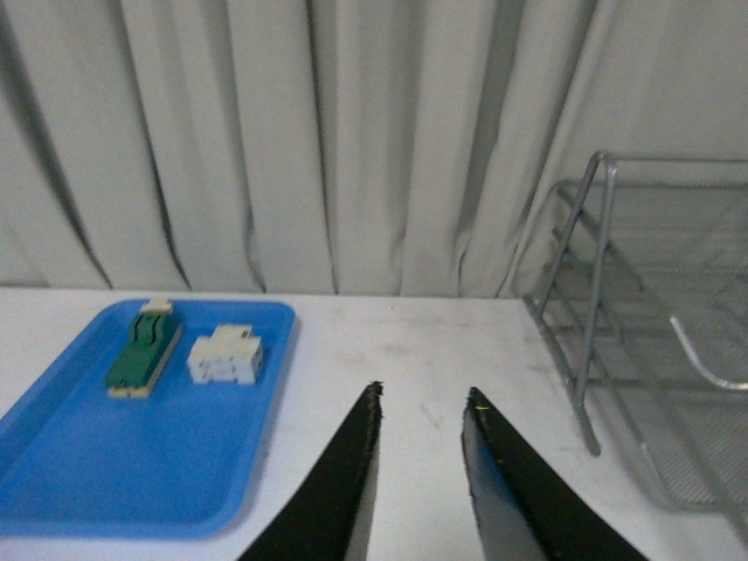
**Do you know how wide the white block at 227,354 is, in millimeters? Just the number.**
81

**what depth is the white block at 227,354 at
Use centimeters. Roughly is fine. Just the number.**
53

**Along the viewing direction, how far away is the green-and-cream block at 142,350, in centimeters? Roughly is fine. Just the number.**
54

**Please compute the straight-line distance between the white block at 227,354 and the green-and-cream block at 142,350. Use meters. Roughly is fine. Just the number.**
0.11

